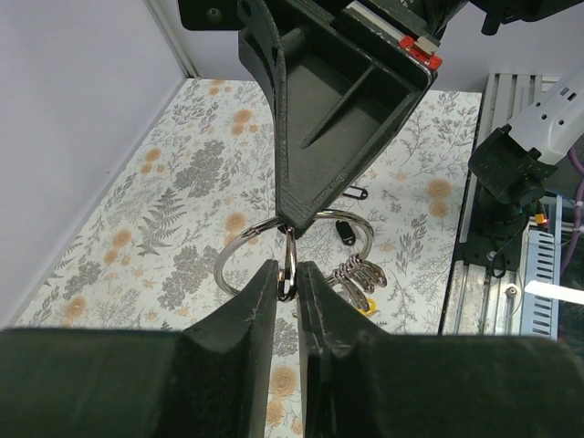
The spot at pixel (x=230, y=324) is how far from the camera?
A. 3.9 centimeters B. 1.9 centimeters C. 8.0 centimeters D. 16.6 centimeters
C. 8.0 centimeters
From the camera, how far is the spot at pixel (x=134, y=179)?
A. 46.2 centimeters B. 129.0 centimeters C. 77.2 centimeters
C. 77.2 centimeters
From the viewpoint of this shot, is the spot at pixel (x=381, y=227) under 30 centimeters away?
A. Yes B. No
B. No
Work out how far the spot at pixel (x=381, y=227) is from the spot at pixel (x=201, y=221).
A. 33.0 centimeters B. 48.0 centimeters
A. 33.0 centimeters
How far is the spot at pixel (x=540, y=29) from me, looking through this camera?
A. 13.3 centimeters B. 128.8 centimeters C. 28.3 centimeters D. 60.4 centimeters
D. 60.4 centimeters
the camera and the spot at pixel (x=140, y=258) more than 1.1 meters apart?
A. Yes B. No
B. No
